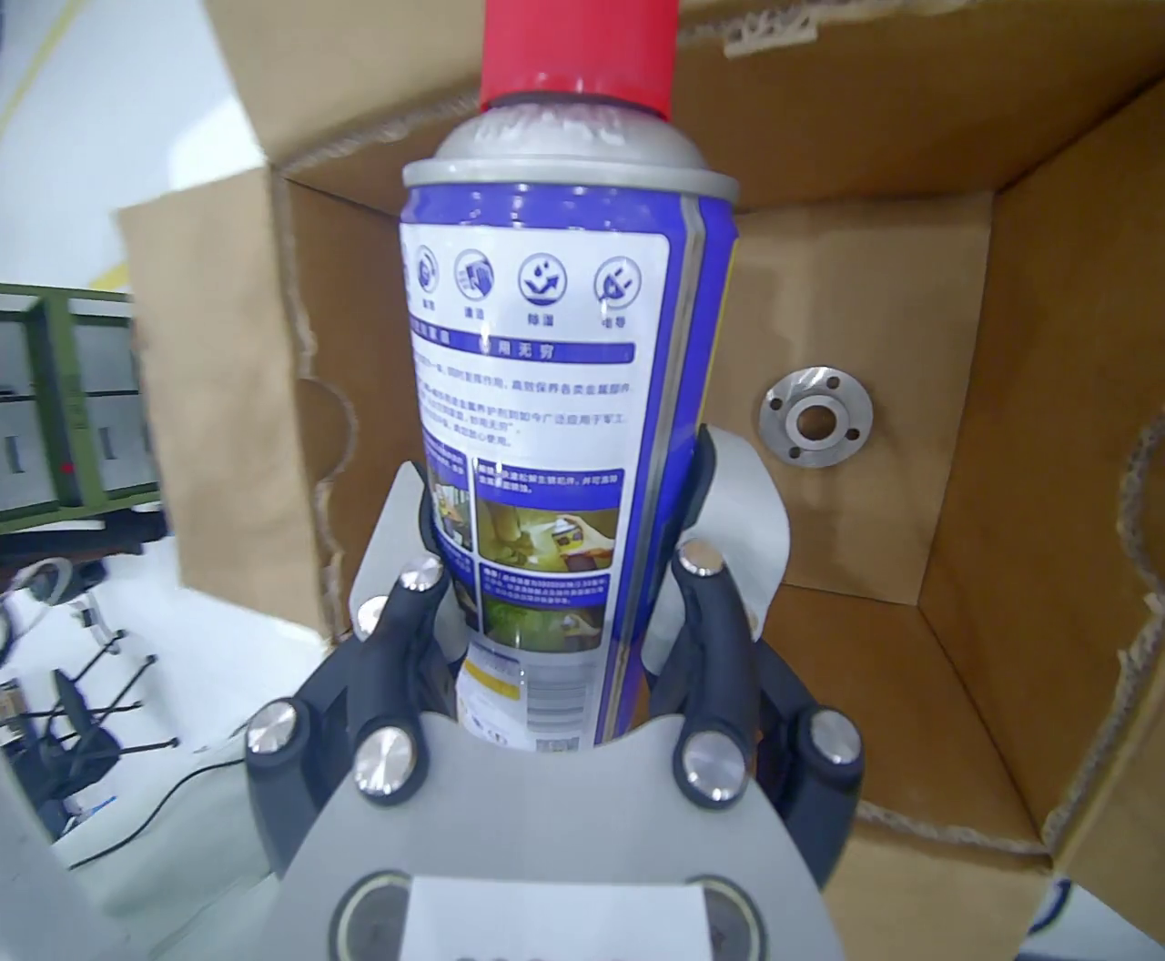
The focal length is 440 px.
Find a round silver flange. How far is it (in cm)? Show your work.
Position in the image: (815, 415)
Edges: (759, 417), (872, 417)
Size in pixels = 872 - 759 = 113 px
True size ≈ 5.8 cm
Depth = focal length · true size / size in pixels = 440 · 5.8 / 113 = 22.6 cm
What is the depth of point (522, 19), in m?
0.063
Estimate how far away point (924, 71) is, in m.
0.103
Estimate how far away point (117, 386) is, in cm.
132.3
